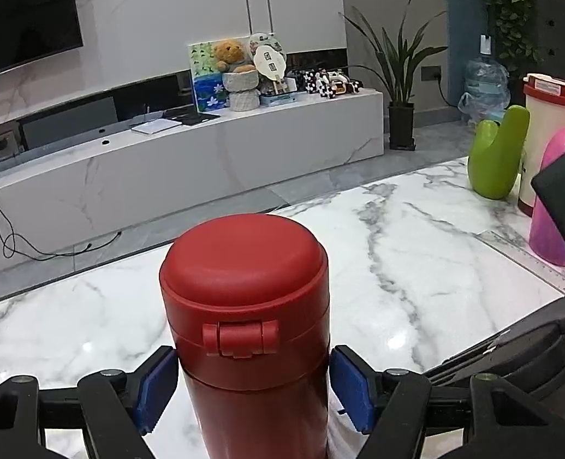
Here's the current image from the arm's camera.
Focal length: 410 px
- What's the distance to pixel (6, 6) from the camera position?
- about 40.1in
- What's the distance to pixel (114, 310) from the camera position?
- about 15.3in
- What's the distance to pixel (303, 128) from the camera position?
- about 63.2in
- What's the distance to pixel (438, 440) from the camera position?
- about 8.7in
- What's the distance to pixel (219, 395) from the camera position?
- about 4.8in
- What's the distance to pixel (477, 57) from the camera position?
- about 84.9in
